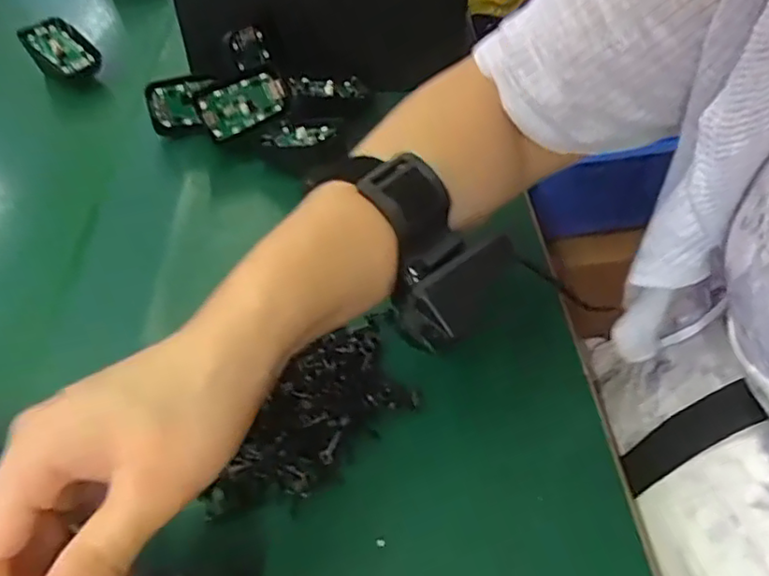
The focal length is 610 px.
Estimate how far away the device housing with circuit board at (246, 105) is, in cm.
46.6
